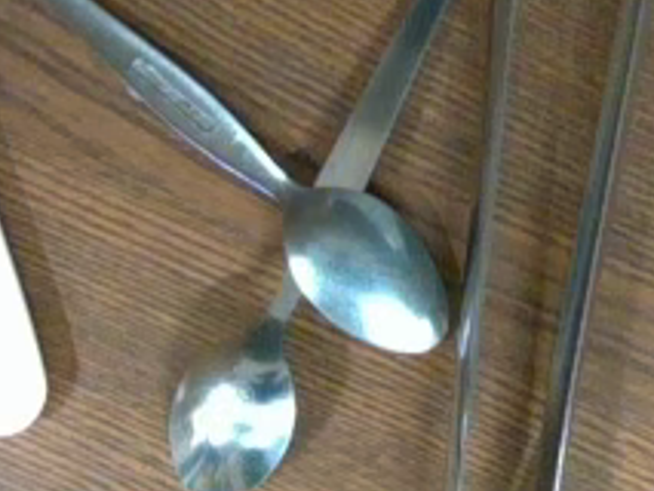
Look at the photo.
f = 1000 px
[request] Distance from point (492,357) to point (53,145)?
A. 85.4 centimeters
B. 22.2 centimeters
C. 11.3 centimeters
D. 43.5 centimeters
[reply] C
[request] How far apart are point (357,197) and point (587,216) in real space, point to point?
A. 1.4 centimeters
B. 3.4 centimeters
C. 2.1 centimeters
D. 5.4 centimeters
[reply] D
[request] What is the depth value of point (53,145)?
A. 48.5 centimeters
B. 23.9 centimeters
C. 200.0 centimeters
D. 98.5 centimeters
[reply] B
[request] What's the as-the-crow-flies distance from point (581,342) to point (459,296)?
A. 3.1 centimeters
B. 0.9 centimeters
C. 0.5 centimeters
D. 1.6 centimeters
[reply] A
